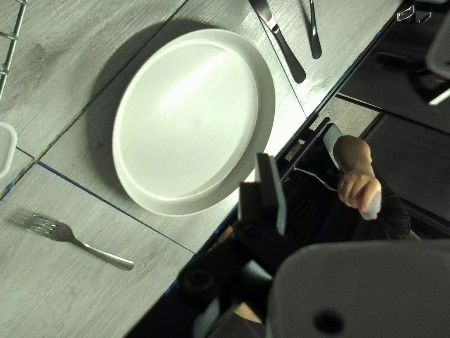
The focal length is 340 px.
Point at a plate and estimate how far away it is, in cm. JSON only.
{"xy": [191, 122], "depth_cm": 45.1}
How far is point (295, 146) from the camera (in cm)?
62.8
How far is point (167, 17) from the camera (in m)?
0.372
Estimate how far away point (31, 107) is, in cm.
32.3
